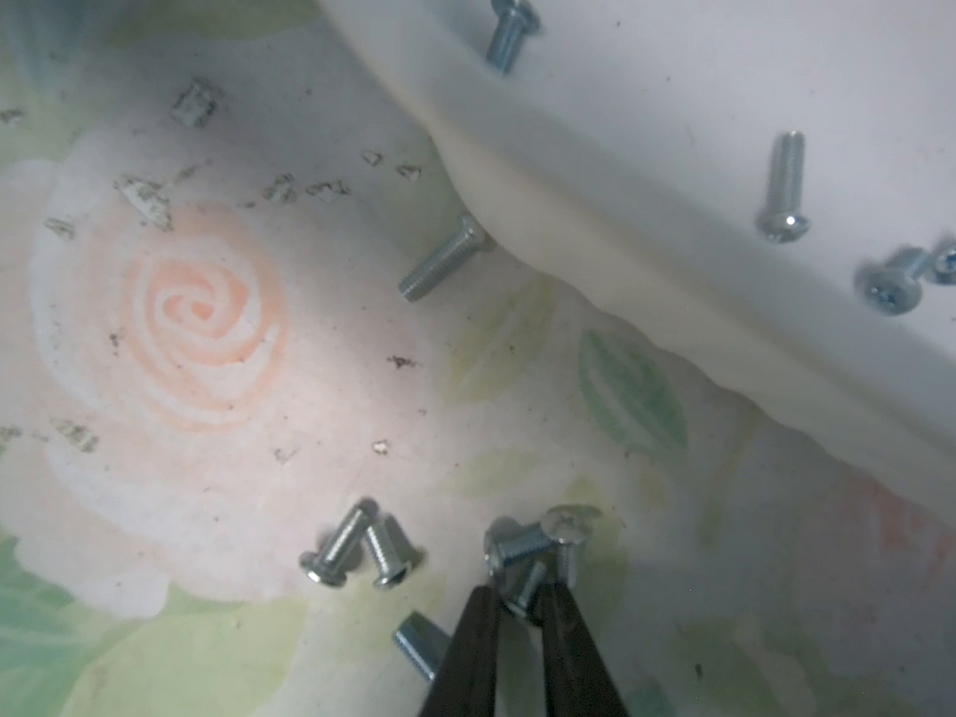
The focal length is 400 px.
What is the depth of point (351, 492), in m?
0.097
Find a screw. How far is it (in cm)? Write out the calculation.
Position in the image: (786, 225)
Edge pixels: (780, 139), (786, 242)
Span in the image = √((786 − 780)² + (242 − 139)²) = 103 px
Actual span ≈ 2.4 cm
Depth = focal length × actual span ÷ span in the image = 400 × 2.4 ÷ 103 = 9.3 cm
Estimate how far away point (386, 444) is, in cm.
9.8
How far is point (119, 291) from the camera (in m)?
0.095
